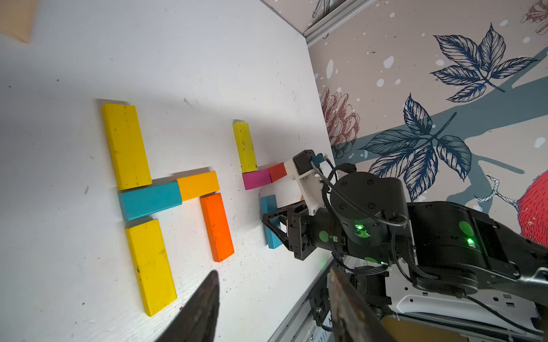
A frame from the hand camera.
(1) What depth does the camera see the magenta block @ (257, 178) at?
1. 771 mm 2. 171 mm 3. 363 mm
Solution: 3
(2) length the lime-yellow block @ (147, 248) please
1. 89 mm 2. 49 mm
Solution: 1
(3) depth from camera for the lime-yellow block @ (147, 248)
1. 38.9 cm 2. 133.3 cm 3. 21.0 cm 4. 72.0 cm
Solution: 3
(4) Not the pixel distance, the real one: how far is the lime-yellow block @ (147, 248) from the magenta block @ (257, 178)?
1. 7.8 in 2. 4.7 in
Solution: 1
